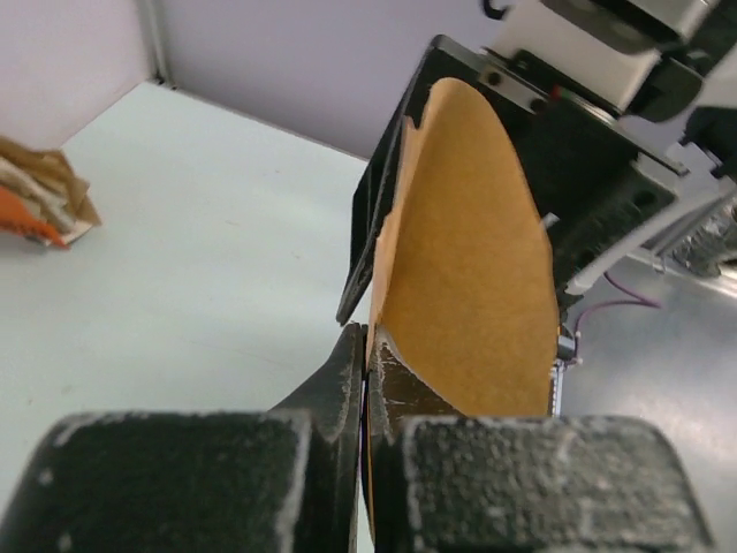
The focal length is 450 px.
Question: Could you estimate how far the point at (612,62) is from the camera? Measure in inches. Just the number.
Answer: 6.5

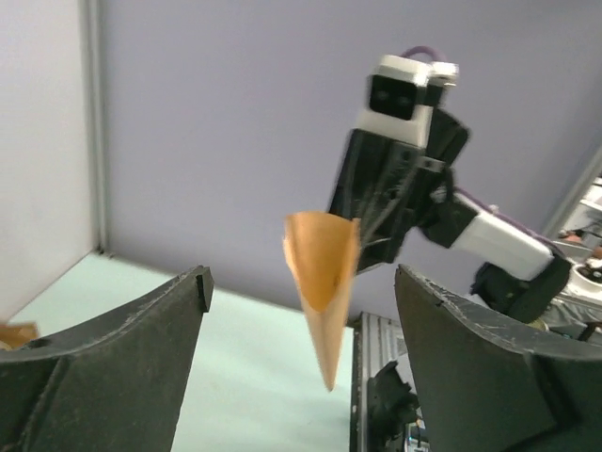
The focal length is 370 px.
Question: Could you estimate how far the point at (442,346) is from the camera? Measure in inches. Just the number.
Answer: 3.9

